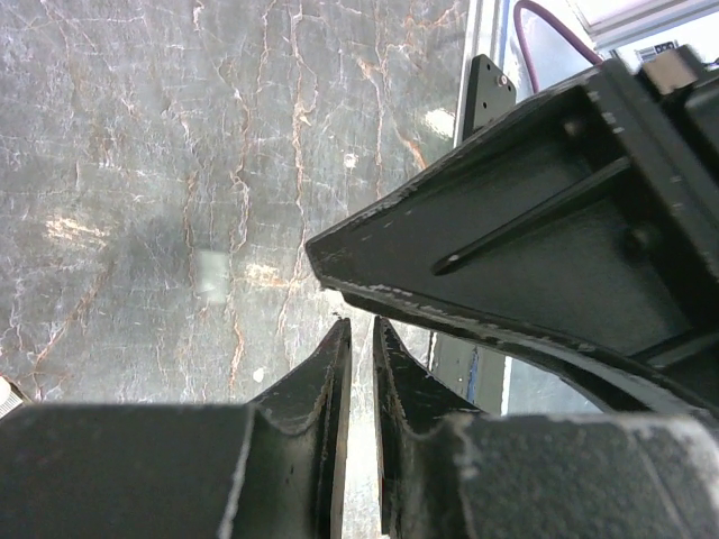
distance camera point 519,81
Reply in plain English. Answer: The depth is 476 mm.
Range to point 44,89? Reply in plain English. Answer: About 183 mm.
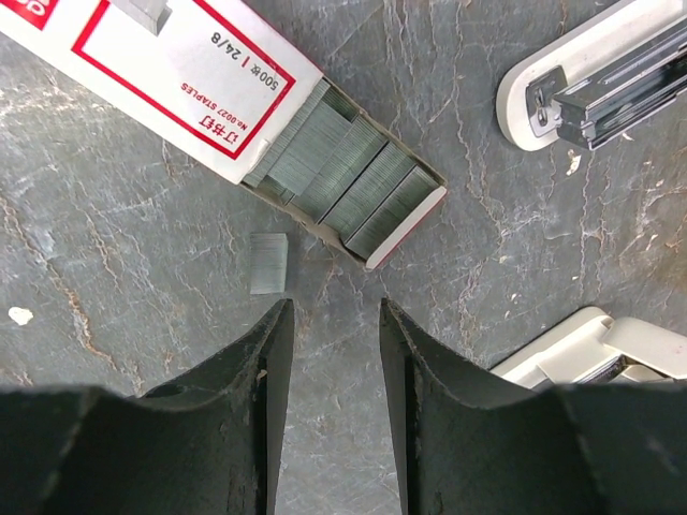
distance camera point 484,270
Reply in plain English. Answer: The depth is 181 mm.
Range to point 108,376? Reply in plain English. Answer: About 157 mm.
